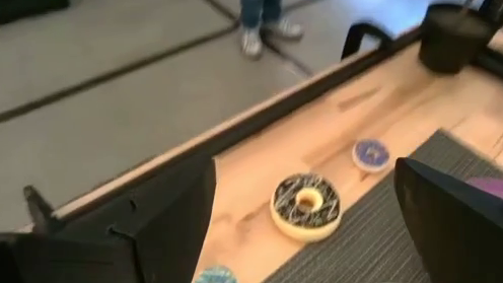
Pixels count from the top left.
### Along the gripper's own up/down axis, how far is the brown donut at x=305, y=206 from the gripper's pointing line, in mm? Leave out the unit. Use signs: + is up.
-171

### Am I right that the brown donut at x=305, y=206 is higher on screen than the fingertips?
no

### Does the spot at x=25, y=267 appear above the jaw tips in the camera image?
no

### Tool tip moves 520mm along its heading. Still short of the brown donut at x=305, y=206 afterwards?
no

